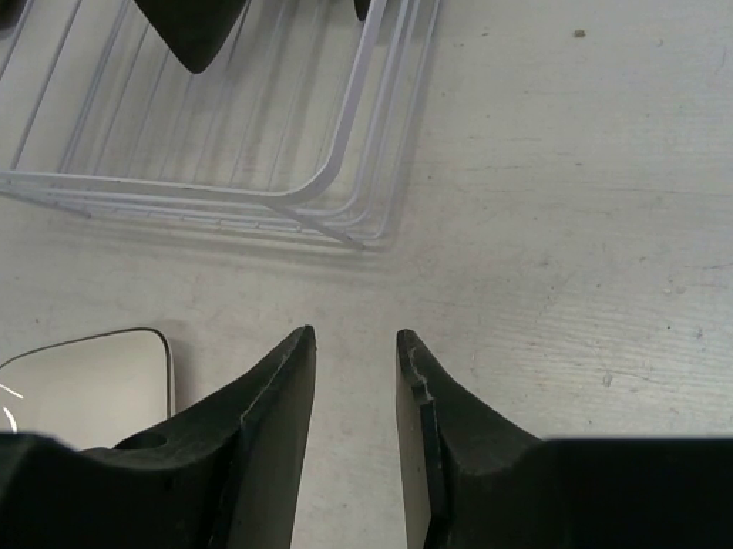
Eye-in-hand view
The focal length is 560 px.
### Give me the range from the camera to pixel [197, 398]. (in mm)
353 millimetres

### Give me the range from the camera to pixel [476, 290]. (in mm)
303 millimetres

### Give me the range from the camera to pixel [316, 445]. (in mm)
315 millimetres

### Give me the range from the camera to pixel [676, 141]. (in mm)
283 millimetres

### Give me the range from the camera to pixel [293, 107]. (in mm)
383 millimetres

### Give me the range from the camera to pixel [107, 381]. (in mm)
357 millimetres

